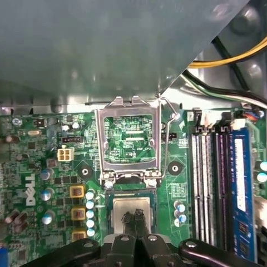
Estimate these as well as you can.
Could you estimate how far the cpu located at <125, 206> is from the camera? Estimated at 177mm.
What's the distance from my viewpoint to the green motherboard located at <39, 167>? Roughly 180mm.
distance from the green motherboard located at <39, 167> to the cpu located at <125, 206>? Just about 78mm.
Which has the larger depth value, the point at <205, 92> or the point at <33, 41>? The point at <205, 92> is the more distant one.
Is the point at <213, 240> nearer the camera than the point at <195, 44> is? Reply YES or NO. NO.
I'd like the distance from the camera to the point at <235, 211>. The point at <235, 211> sits about 178mm away.
Tell me the distance between the camera and the point at <19, 130>. It's roughly 180mm from the lens.
